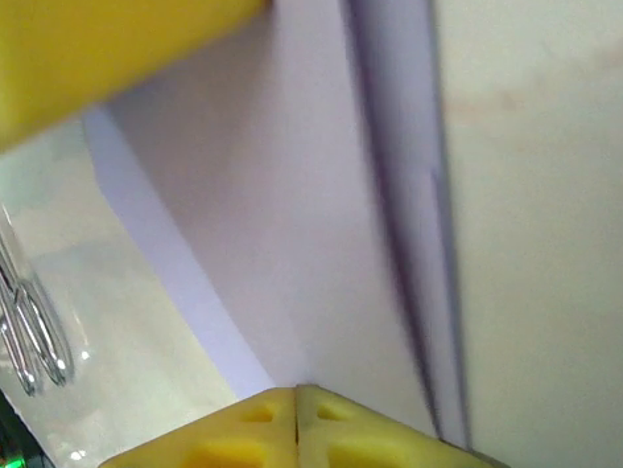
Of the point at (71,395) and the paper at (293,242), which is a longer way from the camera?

The point at (71,395).

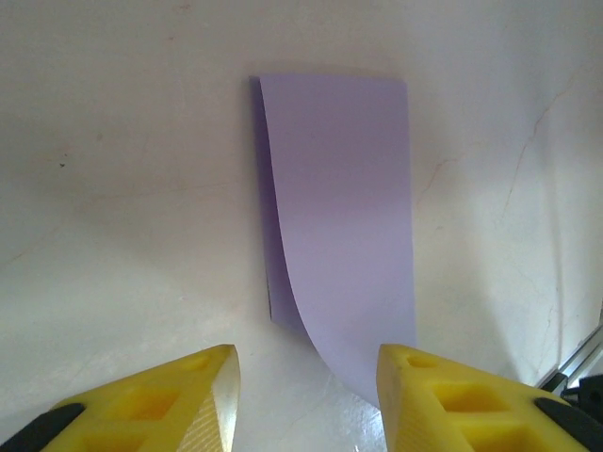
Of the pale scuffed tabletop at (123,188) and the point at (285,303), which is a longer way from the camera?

The point at (285,303).

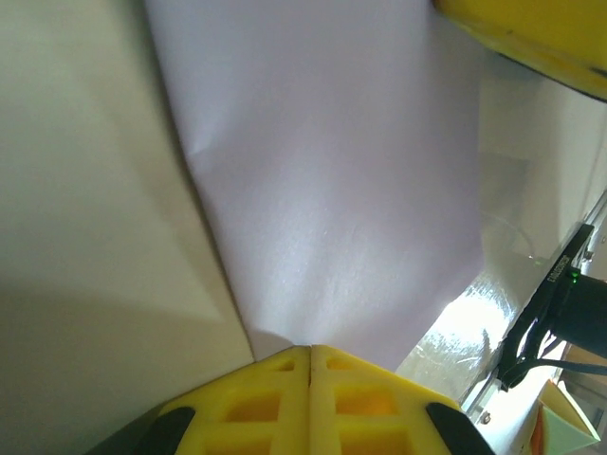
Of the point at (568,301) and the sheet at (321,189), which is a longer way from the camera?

The point at (568,301).

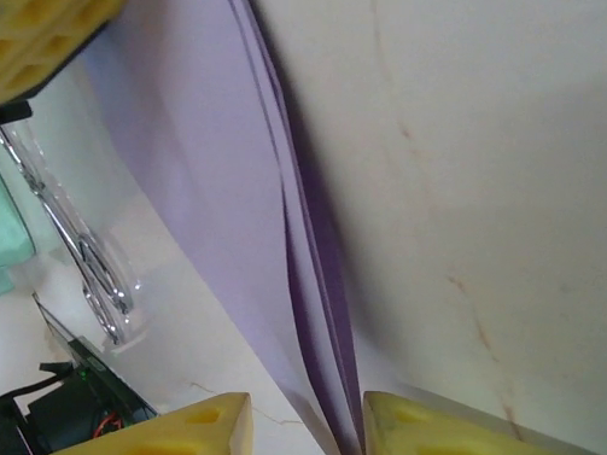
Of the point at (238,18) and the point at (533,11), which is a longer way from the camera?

The point at (238,18).

